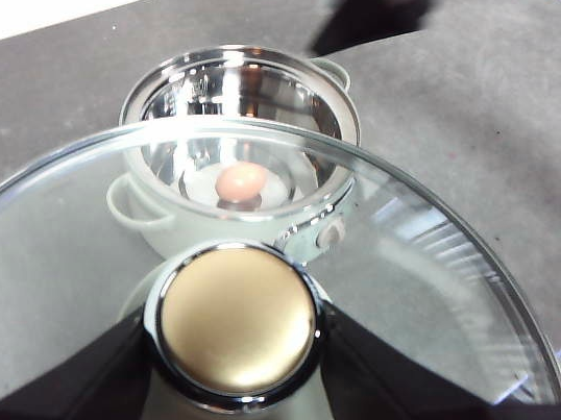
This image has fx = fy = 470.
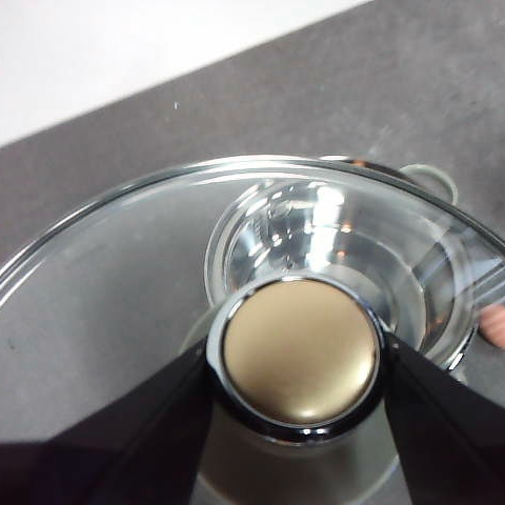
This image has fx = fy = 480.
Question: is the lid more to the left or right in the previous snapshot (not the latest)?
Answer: left

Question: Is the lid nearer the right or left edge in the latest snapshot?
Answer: left

